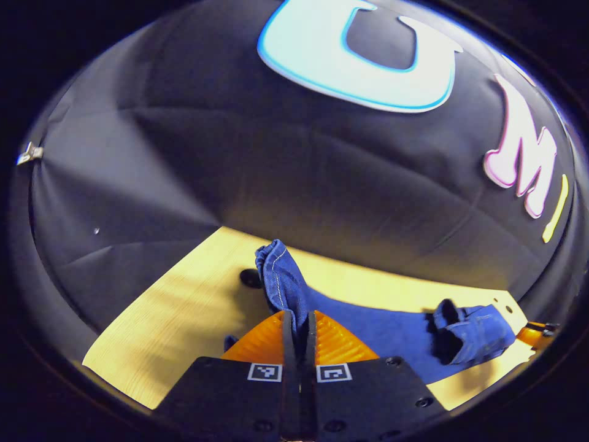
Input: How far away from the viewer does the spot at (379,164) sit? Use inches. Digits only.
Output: 9.5
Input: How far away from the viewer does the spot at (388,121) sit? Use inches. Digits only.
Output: 7.8
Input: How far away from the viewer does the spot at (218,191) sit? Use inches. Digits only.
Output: 12.7
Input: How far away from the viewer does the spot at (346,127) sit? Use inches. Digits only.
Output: 8.5
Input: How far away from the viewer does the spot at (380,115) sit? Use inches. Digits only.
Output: 7.7
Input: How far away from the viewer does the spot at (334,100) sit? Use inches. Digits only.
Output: 7.7
